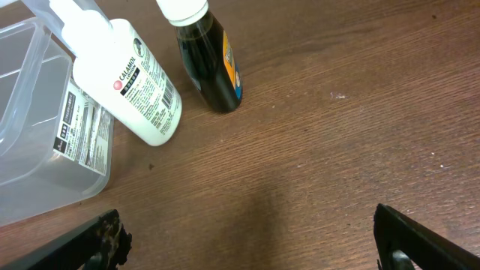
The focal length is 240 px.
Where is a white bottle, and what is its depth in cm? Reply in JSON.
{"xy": [118, 73], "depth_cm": 16.3}
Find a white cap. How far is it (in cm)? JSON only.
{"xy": [184, 11], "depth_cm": 14.6}
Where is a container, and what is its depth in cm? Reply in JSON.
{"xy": [49, 180], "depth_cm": 18.5}
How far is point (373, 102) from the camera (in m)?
0.200
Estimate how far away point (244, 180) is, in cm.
19.4
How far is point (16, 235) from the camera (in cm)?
22.1
